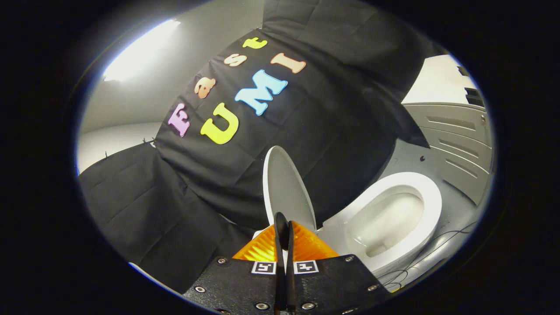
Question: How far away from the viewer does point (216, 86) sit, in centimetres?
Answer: 91.5 cm

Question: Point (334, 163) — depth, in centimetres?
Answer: 99.2 cm

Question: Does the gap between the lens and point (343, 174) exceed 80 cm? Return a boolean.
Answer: True

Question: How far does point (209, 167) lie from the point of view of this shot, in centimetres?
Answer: 99.6 cm

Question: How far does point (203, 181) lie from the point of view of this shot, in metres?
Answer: 1.008 m

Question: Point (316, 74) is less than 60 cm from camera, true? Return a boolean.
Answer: False

